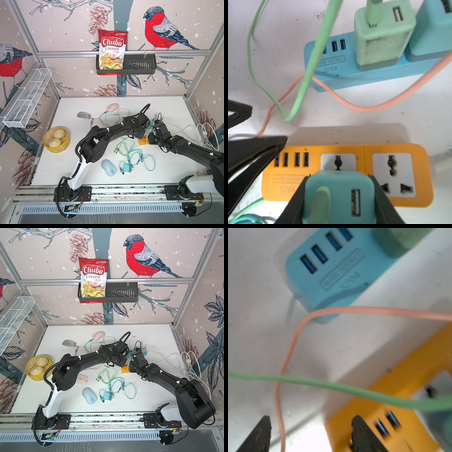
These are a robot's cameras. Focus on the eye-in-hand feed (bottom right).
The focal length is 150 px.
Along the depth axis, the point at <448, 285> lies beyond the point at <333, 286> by 58 mm.
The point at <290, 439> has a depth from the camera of 120 mm.
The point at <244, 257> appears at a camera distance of 107 mm.
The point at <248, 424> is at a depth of 111 mm.
